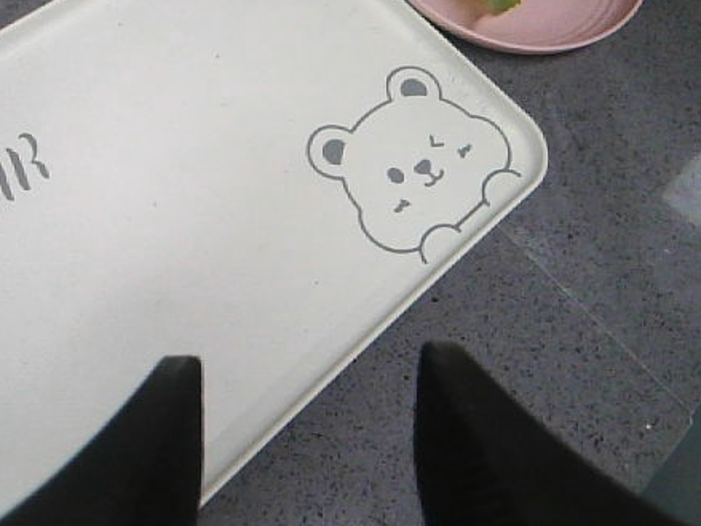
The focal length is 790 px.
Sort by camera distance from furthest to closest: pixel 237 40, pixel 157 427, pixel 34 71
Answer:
1. pixel 237 40
2. pixel 34 71
3. pixel 157 427

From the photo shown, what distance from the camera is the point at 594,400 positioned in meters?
0.443

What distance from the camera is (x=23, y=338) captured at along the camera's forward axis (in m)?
0.383

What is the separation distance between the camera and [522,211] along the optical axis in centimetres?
47.5

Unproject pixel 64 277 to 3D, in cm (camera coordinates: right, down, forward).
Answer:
(-14.6, 0.8, 39.8)

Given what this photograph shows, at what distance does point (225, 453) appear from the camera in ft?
1.270

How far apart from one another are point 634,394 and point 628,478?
0.045m

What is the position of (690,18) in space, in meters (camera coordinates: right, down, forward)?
(0.237, -0.171, 0.560)

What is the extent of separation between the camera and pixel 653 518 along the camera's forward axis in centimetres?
7.7

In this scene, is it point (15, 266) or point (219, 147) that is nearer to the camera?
point (15, 266)

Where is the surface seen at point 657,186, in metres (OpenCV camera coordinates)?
(0.189, -0.048, 0.502)

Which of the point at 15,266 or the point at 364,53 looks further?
the point at 364,53

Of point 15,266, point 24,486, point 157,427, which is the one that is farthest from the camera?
point 15,266

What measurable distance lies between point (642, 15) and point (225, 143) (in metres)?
0.311

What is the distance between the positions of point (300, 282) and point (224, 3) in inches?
7.22

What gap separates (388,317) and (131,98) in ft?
0.623

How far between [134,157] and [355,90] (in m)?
0.138

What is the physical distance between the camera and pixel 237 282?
0.416m

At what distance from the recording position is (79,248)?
1.329ft

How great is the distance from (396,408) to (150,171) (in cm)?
18.3

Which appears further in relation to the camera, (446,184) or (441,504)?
(446,184)

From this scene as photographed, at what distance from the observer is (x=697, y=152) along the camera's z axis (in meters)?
0.517

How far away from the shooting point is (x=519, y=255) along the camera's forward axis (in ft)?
1.521
